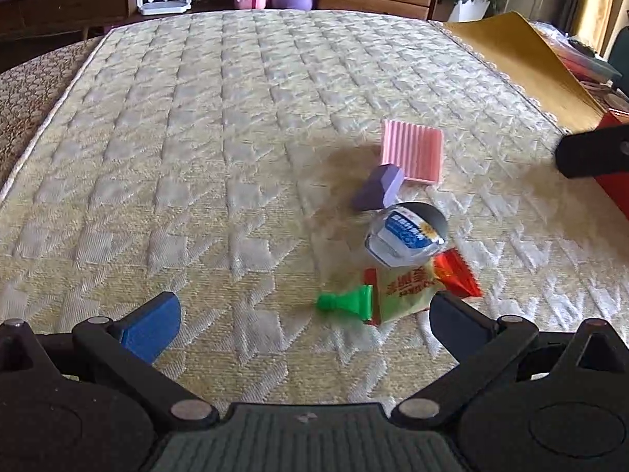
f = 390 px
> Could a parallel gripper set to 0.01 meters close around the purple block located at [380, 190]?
no
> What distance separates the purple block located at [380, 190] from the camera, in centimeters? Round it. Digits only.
22
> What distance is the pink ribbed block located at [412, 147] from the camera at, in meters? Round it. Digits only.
0.25
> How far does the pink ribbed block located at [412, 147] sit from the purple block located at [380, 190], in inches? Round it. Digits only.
2
